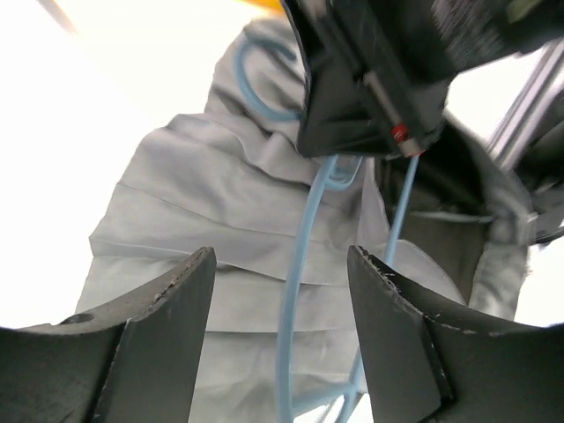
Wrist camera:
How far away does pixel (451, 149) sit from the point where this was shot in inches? 13.3 inches
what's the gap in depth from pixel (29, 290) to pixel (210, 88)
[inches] 2.8 inches
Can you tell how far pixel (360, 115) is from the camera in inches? 7.3 inches
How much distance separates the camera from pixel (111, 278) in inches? 15.0 inches
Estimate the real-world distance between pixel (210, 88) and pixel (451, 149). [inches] 12.0 inches
